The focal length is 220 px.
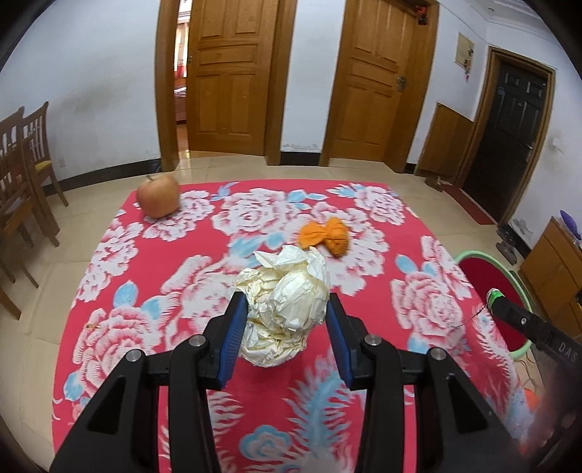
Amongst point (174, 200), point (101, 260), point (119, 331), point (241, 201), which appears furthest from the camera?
point (241, 201)

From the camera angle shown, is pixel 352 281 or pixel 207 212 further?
pixel 207 212

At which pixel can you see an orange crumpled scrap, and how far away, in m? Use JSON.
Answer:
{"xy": [325, 235], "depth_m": 0.281}

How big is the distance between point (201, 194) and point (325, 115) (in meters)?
1.596

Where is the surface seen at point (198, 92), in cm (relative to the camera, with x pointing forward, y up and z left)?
(155.5, 131.4, 80.2)

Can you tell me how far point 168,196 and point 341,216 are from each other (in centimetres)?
26.5

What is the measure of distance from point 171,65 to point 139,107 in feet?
1.305

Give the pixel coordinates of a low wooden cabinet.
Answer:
[552,269]

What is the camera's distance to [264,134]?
1778mm

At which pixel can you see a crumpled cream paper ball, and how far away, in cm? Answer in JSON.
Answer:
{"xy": [287, 302], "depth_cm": 9.9}

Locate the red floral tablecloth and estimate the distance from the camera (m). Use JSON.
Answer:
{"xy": [181, 291], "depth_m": 0.215}

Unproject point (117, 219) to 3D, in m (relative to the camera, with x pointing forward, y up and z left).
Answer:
(0.292, 0.036, 0.285)

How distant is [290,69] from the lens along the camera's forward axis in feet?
4.164

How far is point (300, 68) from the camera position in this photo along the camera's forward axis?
1.275 m

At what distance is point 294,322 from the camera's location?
0.322 feet

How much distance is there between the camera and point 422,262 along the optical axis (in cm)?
28.6

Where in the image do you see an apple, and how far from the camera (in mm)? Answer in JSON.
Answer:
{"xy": [158, 199], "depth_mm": 274}

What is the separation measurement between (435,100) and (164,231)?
8.155ft

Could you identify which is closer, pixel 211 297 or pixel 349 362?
pixel 349 362

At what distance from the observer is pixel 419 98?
1.532 m

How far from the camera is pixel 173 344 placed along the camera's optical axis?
16.9 centimetres

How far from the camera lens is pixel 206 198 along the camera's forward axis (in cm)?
35.2
